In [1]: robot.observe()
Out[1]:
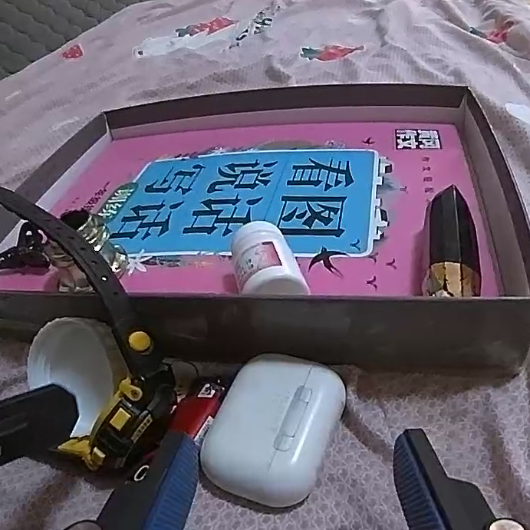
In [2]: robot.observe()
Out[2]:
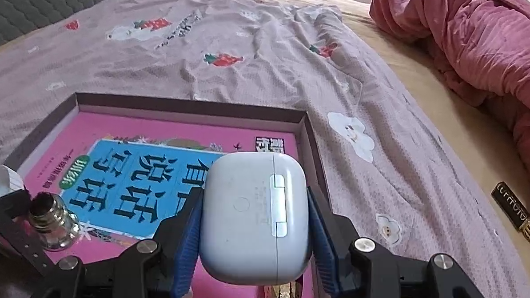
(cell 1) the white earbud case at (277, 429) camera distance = 162 millimetres.
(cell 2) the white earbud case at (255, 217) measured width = 40 millimetres.
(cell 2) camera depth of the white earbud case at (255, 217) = 96 millimetres.
